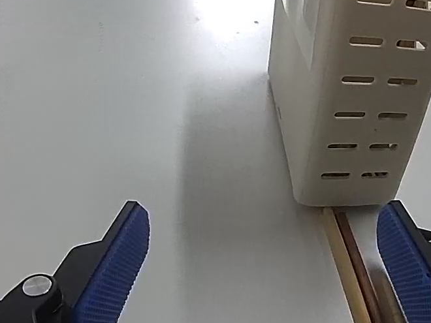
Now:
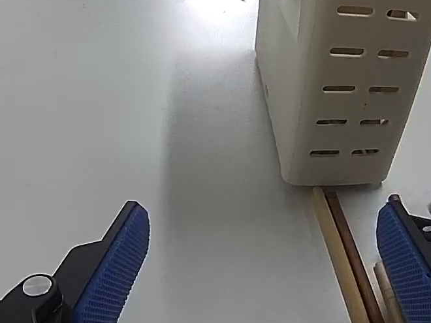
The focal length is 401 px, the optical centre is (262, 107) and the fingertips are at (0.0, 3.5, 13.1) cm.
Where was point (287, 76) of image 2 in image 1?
[299, 100]
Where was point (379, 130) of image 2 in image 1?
[388, 154]
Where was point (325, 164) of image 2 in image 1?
[336, 186]
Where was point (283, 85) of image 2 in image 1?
[296, 108]
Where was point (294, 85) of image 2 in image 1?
[307, 108]
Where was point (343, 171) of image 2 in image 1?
[353, 192]
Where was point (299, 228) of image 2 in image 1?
[309, 248]
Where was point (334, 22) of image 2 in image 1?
[346, 51]
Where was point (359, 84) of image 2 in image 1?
[369, 110]
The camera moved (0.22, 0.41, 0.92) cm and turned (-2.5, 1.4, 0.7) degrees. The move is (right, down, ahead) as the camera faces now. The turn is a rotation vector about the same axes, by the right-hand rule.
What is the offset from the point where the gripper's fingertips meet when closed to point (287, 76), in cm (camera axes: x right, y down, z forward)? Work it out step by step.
Match in image 1: (299, 100)
Lens distortion: small
With the camera's turn undone = (299, 100) rotated by (2.5, -1.4, -0.7) degrees = (289, 82)
Parallax in y = 82 - 76 = 6 px, too small to triangulate
Depth by eye ≈ 25.2 cm
Right of the camera = (x - centre x) · depth / focal length = (287 - 262) · 25.2 / 401 = 1.6 cm
Down from the camera = (y - centre y) · depth / focal length = (76 - 107) · 25.2 / 401 = -1.9 cm
Offset = (right, down, depth) - fingertips = (1.6, -1.9, 25.2) - (0.0, 3.5, 13.1) = (1.6, -5.4, 12.1) cm
Would closing now pinch that exact spot? no
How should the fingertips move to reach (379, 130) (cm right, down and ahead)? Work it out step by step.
Match in image 1: (388, 154)
Lens distortion: small
With the camera's turn undone = (388, 154) rotated by (2.5, -1.4, -0.7) degrees = (377, 135)
Parallax in y = 135 - 130 = 5 px, too small to triangulate
Depth by eye ≈ 23.9 cm
Right of the camera ≈ 7.2 cm
Down from the camera ≈ 1.4 cm
Offset = (right, down, depth) - fingertips = (7.2, 1.4, 23.9) - (0.0, 3.5, 13.1) = (7.2, -2.1, 10.8) cm
Would closing now pinch that exact spot? no
